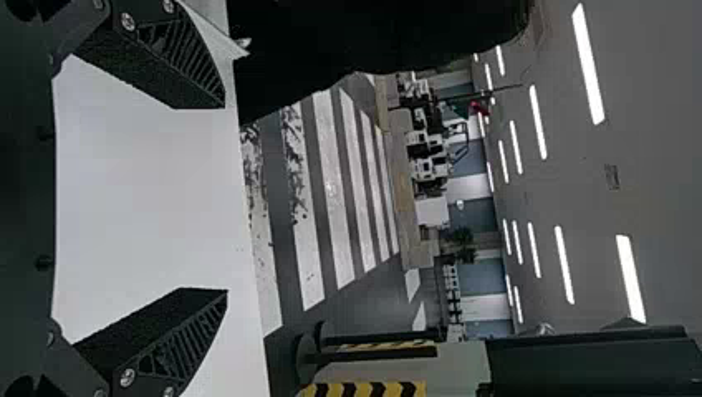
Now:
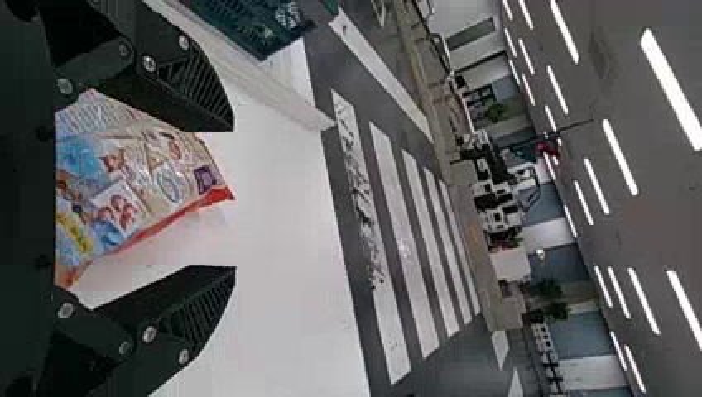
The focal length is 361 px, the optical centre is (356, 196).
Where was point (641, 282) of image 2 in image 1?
[535, 235]
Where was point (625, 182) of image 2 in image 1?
[538, 148]
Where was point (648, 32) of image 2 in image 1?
[579, 6]
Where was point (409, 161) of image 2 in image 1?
[347, 102]
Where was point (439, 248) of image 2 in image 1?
[366, 191]
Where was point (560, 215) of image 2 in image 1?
[482, 171]
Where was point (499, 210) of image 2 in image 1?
[428, 160]
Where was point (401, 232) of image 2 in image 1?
[329, 172]
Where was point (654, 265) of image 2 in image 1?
[548, 222]
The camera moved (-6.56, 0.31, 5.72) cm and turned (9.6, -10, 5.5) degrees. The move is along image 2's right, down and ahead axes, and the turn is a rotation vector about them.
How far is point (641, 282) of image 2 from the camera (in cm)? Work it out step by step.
In image 1: (535, 235)
Lens distortion: small
Without the rotation = (535, 235) rotated by (-9.6, 10, -5.5) degrees = (636, 283)
Shift in x = 636 - 641 = -5 px, too small to triangulate
Estimated depth: about 668.0 cm
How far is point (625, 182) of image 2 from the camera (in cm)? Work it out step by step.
In image 1: (538, 148)
Lens distortion: small
Without the rotation = (538, 148) rotated by (-9.6, 10, -5.5) degrees = (619, 185)
Shift in x = 619 - 625 = -6 px, too small to triangulate
Estimated depth: about 575.6 cm
